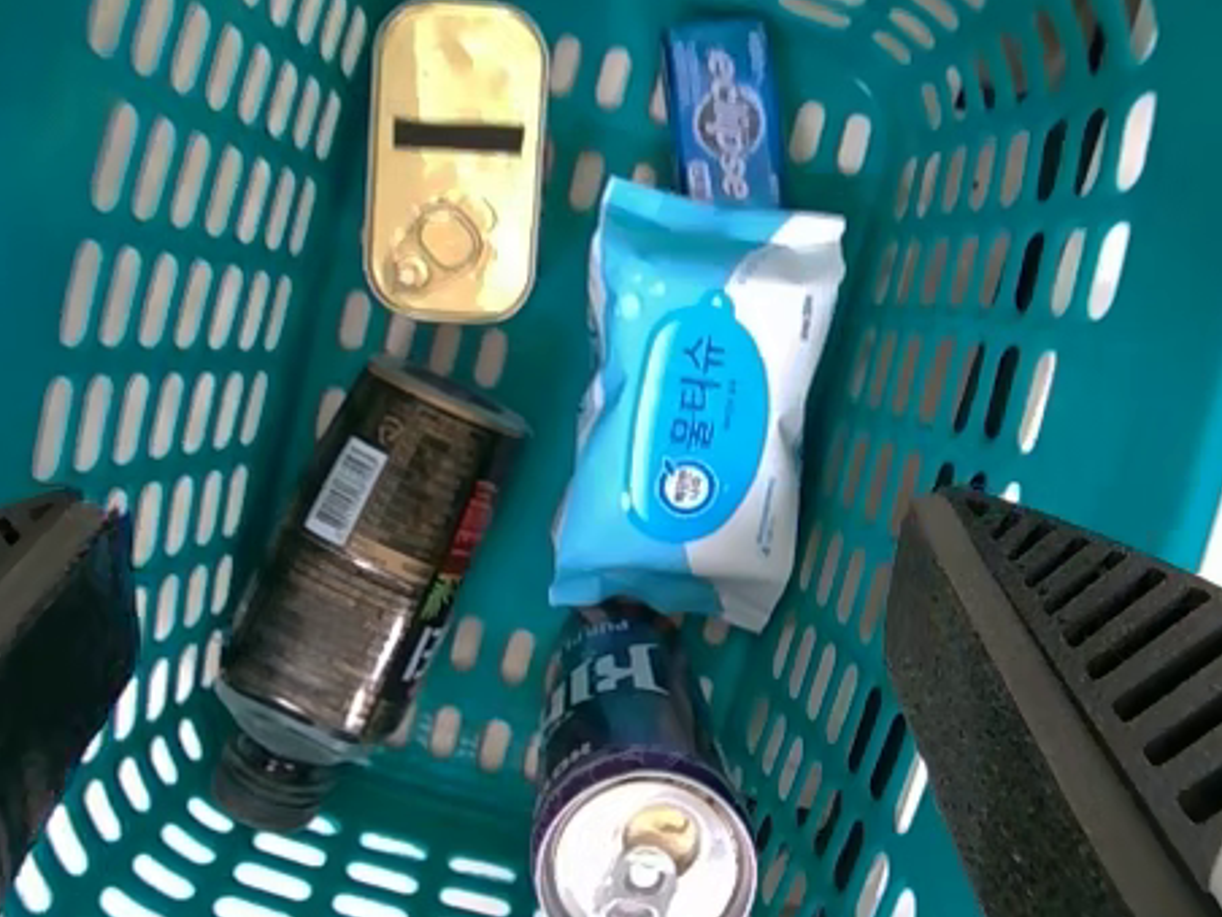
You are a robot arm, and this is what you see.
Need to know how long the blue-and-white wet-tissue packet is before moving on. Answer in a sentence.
My estimate is 14.4 cm.

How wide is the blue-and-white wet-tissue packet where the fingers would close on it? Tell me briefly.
The blue-and-white wet-tissue packet: about 7.2 cm.

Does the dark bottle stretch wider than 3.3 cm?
Yes

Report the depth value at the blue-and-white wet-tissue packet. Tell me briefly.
Roughly 34.1 cm from the viewpoint.

